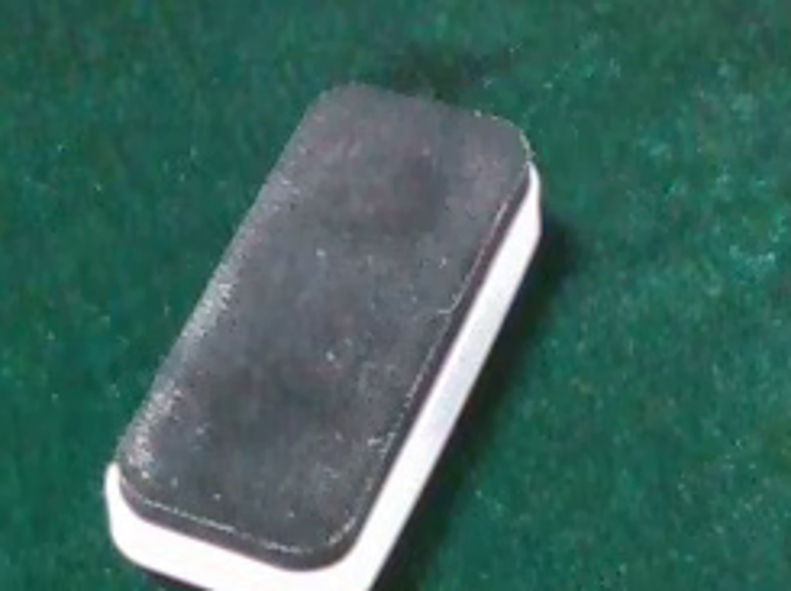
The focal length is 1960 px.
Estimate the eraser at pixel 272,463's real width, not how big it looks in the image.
roughly 0.061 metres

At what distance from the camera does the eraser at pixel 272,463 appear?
roughly 0.404 metres

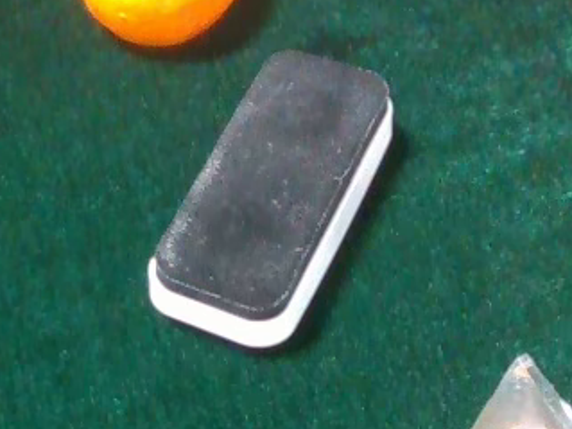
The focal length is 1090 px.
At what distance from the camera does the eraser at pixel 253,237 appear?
roughly 0.409 metres

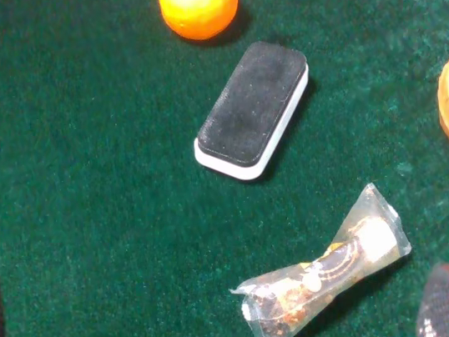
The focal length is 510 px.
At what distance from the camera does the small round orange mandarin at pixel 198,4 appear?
roughly 0.467 metres

